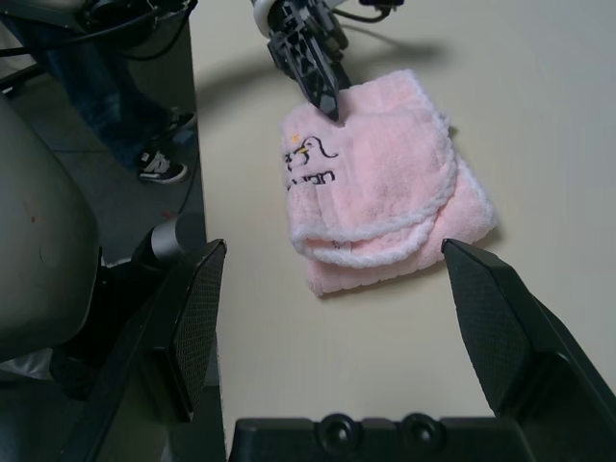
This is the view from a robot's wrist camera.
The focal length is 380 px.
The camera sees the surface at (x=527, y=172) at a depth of 29 cm.
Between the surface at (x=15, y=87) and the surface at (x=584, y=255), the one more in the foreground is the surface at (x=584, y=255).
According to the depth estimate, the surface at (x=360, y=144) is 30 cm from the camera.
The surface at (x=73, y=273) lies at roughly 34 cm from the camera.
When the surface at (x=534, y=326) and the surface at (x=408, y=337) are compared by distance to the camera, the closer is the surface at (x=534, y=326).
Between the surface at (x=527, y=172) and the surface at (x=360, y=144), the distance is 13 cm.
